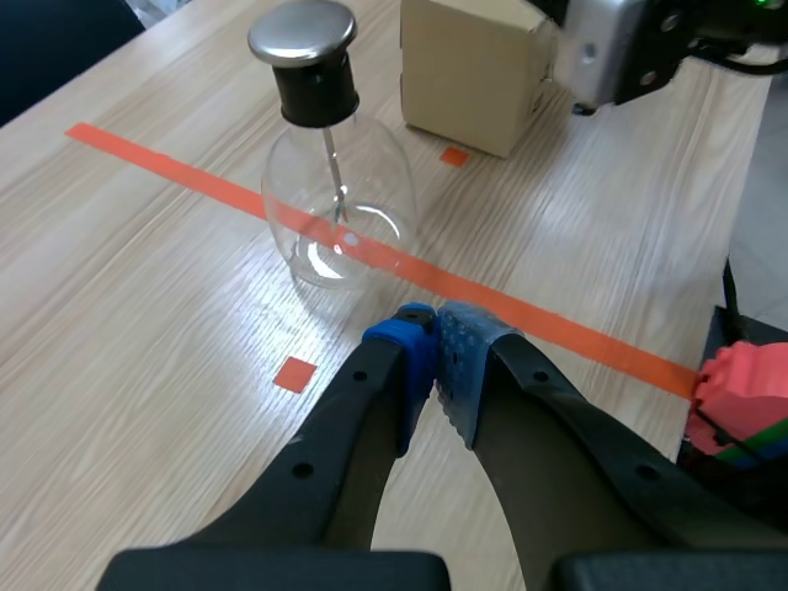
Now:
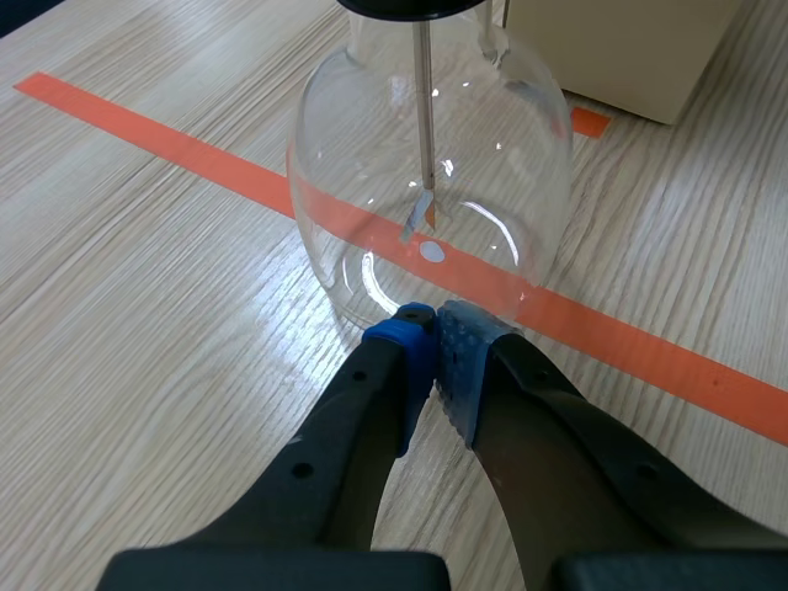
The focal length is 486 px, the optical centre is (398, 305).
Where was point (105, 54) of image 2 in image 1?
[128, 108]
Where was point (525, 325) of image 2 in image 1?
[403, 278]
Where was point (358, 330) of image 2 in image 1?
[306, 284]
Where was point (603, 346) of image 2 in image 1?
[446, 288]
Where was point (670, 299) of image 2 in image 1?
[488, 262]
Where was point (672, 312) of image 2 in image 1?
[488, 269]
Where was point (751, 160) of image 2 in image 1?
[550, 180]
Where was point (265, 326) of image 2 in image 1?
[250, 284]
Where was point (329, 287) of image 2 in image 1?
[288, 260]
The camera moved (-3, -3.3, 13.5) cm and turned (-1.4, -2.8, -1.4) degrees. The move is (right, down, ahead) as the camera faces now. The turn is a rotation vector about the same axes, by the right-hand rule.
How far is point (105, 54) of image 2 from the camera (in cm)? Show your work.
Same point in image 1: (128, 108)
Lens distortion: small
Without the rotation = (128, 108) rotated by (1.4, 2.8, 1.4) degrees = (161, 93)
Parallax in x = 161 - 105 = 56 px
Pixels from centre = 161 - 398 = -237 px
Depth = (focal length * move right - pixels from centre * move ahead) / parallax = (486 * (-3) - (-237) * 13.5) / 56 = (-1458 - (-3199.5)) / 56 = 1741.5 / 56 = 31.1 cm
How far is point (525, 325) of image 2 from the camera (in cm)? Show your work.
Same point in image 1: (403, 278)
Lens distortion: small
Without the rotation = (403, 278) rotated by (1.4, 2.8, 1.4) degrees = (428, 266)
Parallax in x = 428 - 525 = -97 px
Pixels from centre = 428 - 398 = 30 px
Depth = (focal length * move right - pixels from centre * move ahead) / parallax = (486 * (-3) - 30 * 13.5) / (-97) = (-1458 - 405) / (-97) = -1863 / (-97) = 19.2 cm
